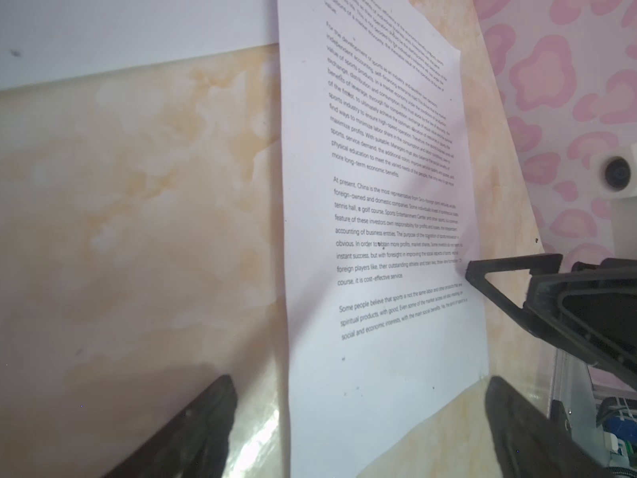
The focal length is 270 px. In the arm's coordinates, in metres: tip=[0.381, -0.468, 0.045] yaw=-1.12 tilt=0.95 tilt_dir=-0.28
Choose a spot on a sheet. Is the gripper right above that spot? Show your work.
Sheet: pixel (387, 335)
Where the gripper would land: (301, 372)
Offset right in the picture ≈ 0.059 m
Offset up in the picture ≈ 0.009 m
Picture right, in the arm's axes = (cos(yaw), sin(yaw)) = (cos(-1.12), sin(-1.12)) = (0.436, -0.900)
Picture up, in the arm's axes = (-sin(yaw), cos(yaw)) = (0.900, 0.436)
Move = offset right · picture right + offset up · picture up = 0.059 · (0.436, -0.900) + 0.009 · (0.900, 0.436) = (0.034, -0.049) m
Goal = tip + move = (0.381, -0.468) + (0.034, -0.049) = (0.415, -0.517) m
Distance to move = √(0.034² + (-0.049)²) = 0.060 m
Lined up (within 0.02 m)? 0.060 ≥ 0.02, so no
